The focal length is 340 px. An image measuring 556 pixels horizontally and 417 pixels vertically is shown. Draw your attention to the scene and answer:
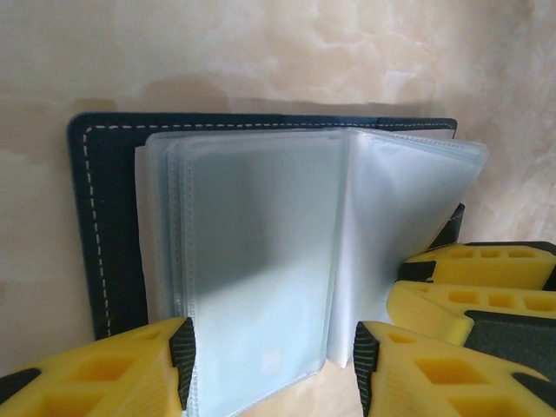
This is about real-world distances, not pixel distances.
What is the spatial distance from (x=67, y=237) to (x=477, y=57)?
197 millimetres

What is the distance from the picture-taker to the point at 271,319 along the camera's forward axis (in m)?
0.115

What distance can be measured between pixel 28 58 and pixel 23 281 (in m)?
0.049

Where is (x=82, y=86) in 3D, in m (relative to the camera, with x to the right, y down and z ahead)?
(-0.043, -0.028, 0.077)

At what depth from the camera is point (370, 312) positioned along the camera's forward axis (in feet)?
0.514

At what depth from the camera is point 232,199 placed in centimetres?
9.3

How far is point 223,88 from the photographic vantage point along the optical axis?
0.097 m

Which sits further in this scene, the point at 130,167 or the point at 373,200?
the point at 373,200

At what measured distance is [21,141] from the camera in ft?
0.238

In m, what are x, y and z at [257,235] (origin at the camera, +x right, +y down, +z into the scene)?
(-0.004, 0.007, 0.101)

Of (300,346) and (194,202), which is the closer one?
(194,202)

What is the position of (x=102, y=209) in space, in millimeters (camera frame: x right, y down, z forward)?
(-42, 0, 84)

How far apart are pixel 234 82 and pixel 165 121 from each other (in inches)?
0.95

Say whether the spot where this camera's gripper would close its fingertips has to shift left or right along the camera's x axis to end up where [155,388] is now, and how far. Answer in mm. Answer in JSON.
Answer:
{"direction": "left", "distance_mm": 24}

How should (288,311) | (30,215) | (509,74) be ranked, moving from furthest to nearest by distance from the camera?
(509,74) > (288,311) > (30,215)

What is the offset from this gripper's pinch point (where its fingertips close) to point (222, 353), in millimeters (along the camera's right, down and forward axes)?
(-16, 10, 12)

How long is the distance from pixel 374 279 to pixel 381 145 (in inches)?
2.39

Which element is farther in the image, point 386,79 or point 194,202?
point 386,79

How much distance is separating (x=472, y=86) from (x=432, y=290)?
11.2 cm

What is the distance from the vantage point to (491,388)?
5.9 cm

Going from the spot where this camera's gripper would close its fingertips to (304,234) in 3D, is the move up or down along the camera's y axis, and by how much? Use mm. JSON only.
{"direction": "up", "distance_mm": 27}

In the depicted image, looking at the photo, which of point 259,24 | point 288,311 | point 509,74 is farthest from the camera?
point 509,74

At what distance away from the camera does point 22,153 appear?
7.3 centimetres

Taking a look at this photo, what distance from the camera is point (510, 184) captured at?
238mm

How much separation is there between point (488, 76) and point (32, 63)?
8.08 inches

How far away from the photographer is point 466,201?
20.4 centimetres

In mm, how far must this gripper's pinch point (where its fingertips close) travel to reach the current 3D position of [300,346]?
40
